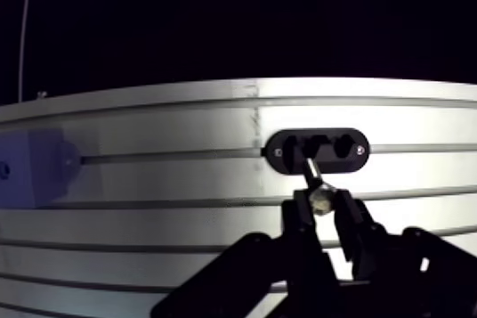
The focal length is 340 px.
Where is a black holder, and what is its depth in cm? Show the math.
Position in the image: (353, 160)
Edges: (261, 151), (369, 151)
Size in pixels = 369 - 261 = 108 px
Actual size ≈ 10.8 cm
Distance from the camera = focal length × actual size / size in pixels = 340 × 10.8 / 108 = 34.0 cm
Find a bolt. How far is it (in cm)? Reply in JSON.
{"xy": [315, 181], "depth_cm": 18.7}
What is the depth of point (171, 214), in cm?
34.5
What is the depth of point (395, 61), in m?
0.33
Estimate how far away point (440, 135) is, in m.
0.34
